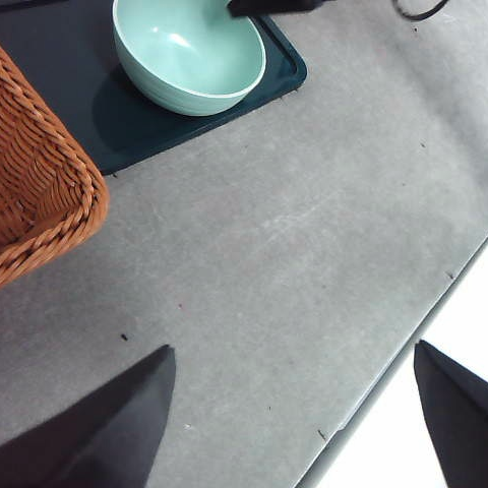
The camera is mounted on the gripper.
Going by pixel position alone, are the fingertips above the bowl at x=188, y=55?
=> no
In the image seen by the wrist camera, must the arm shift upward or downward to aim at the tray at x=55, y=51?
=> up
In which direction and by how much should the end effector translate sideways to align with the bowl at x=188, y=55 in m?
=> left 0.099
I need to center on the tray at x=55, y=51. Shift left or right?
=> left
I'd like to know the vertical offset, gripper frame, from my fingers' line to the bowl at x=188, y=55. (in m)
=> up 0.085
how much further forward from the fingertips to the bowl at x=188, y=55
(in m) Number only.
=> 0.351
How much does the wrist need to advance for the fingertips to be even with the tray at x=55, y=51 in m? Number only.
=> 0.288
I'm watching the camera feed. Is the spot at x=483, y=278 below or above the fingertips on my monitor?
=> above
